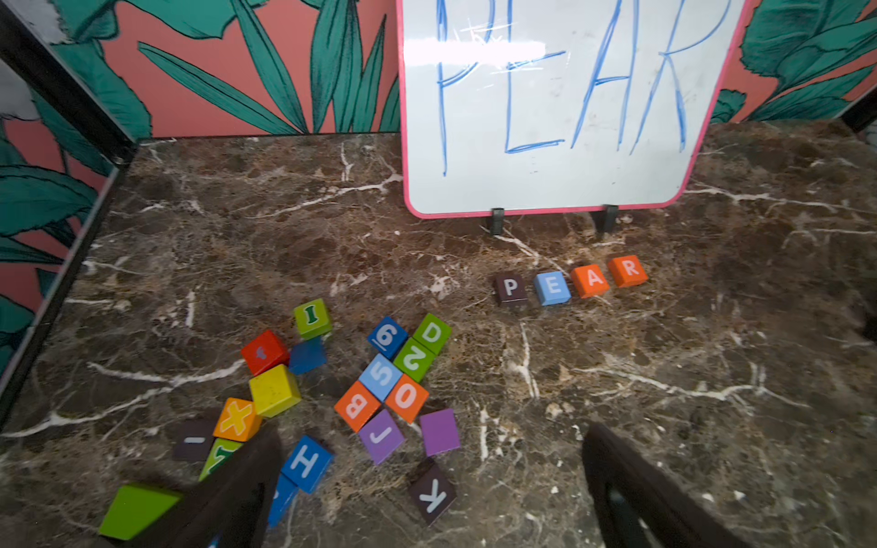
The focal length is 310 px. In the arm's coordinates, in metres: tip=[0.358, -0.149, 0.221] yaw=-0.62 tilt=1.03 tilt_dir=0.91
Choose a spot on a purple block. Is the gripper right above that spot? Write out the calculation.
Purple block: pixel (382, 436)
Going straight down, the gripper lands at: (416, 459)
Gap right in the picture ≈ -0.030 m
Gap up in the picture ≈ 0.016 m
Picture right, in the arm's axes = (cos(yaw), sin(yaw)) = (cos(-0.62), sin(-0.62)) = (0.814, -0.581)
Picture up, in the arm's axes = (-sin(yaw), cos(yaw)) = (0.581, 0.814)
Move = gap right × picture right + gap up × picture up = -0.030 × (0.814, -0.581) + 0.016 × (0.581, 0.814) = (-0.015, 0.030) m
Target = tip + move = (0.358, -0.149) + (-0.015, 0.030) = (0.343, -0.119) m
Length of the move = √((-0.015)² + 0.030²) = 0.034 m
Lined up (within 0.02 m)? 0.034 ≥ 0.02, so no
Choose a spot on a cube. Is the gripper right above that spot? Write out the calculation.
Cube: pixel (309, 461)
Going straight down, the gripper lands at: (416, 459)
Gap right in the picture ≈ -0.088 m
Gap up in the picture ≈ -0.001 m
Picture right, in the arm's axes = (cos(yaw), sin(yaw)) = (cos(-0.62), sin(-0.62)) = (0.814, -0.581)
Picture up, in the arm's axes = (-sin(yaw), cos(yaw)) = (0.581, 0.814)
Move = gap right × picture right + gap up × picture up = -0.088 × (0.814, -0.581) + (-0.001) × (0.581, 0.814) = (-0.072, 0.050) m
Target = tip + move = (0.358, -0.149) + (-0.072, 0.050) = (0.286, -0.099) m
Length of the move = √((-0.072)² + 0.050²) = 0.088 m
Lined up (within 0.02 m)? 0.088 ≥ 0.02, so no
